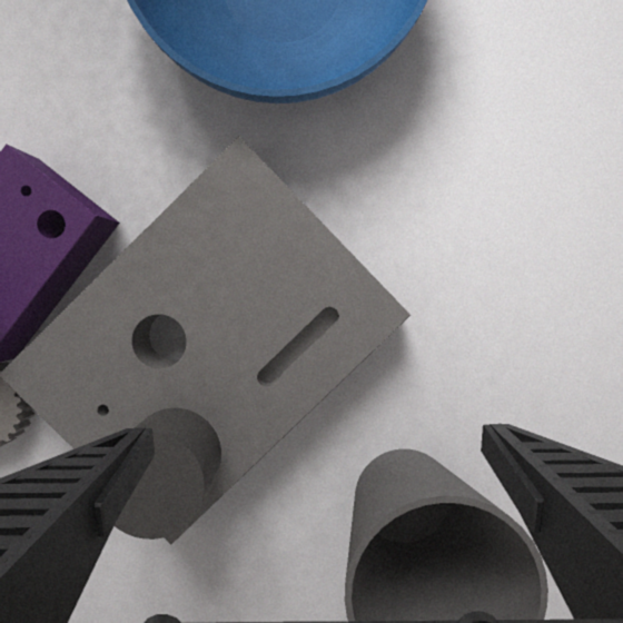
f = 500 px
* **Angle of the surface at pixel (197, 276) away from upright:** 90°
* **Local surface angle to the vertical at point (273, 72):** 61°
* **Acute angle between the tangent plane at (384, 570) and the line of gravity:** 8°
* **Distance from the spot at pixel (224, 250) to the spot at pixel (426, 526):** 0.20 metres
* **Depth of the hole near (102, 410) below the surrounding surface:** 0.01 metres
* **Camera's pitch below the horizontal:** 87°
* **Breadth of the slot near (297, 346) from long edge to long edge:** 0.01 metres
